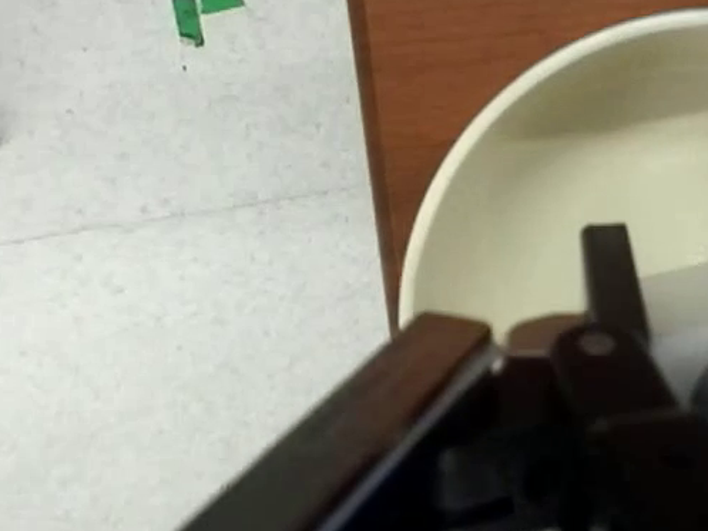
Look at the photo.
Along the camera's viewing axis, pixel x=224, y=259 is 42.2 inches out.
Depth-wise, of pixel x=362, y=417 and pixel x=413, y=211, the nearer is pixel x=362, y=417.
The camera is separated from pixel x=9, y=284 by 44.5 inches.
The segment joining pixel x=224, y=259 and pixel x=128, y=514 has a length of 11.4 inches.
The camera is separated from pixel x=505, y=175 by 8.8 inches.
